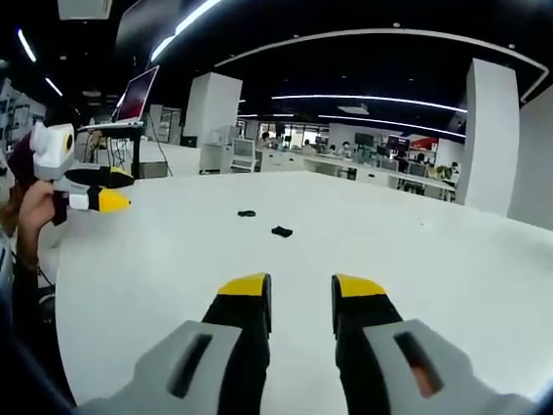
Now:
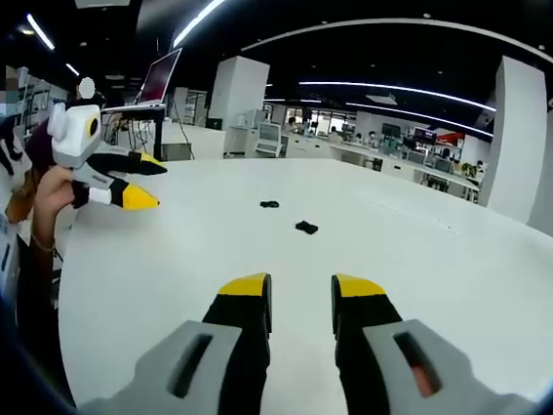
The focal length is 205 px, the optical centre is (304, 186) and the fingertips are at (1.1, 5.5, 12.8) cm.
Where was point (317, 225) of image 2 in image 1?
[292, 229]
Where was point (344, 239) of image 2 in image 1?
[320, 240]
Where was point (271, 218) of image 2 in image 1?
[248, 226]
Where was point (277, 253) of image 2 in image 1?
[257, 256]
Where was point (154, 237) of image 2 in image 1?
[136, 247]
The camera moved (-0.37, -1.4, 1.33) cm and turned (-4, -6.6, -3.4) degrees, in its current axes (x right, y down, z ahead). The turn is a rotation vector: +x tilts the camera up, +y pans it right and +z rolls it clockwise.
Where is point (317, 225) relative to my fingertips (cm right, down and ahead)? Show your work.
Match in image 1: (292, 229)
Lens distortion: too large to triangulate
Estimated depth ≈ 32.7 cm
Right of the camera = (x − centre x) × depth ÷ focal length = (317 − 304) × 32.7 ÷ 205 = 2.1 cm
Down from the camera = (y − centre y) × depth ÷ focal length = (225 − 186) × 32.7 ÷ 205 = 6.2 cm
From the fingertips = (right, down, depth) − fingertips = (2.1, 6.2, 32.7) − (1.1, 5.5, 12.8) = (1.0, 0.7, 19.9) cm
Between the fingers? no
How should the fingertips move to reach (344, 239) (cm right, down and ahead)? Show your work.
Match in image 1: (320, 240)
Lens distortion: small
Without the rotation = (320, 240) rotated by (4, 6.6, 3.4) degrees = (341, 227)
Disparity in y = 227 − 239 = -12 px
Pixels from centre = 227 − 186 = 41 px
Depth = (focal length × move down − pixels from centre × move ahead) ÷ disparity = (205 × (-1.4) − 41 × 1.33) ÷ (-12) = (-287 − 54.53) ÷ (-12) = -341.53 ÷ (-12) = 28.5 cm
Right of the camera ≈ 5.8 cm
Down from the camera ≈ 7.7 cm
From the fingertips = (right, down, depth) − fingertips = (5.8, 7.7, 28.5) − (1.1, 5.5, 12.8) = (4.7, 2.2, 15.7) cm
Between the fingers? no
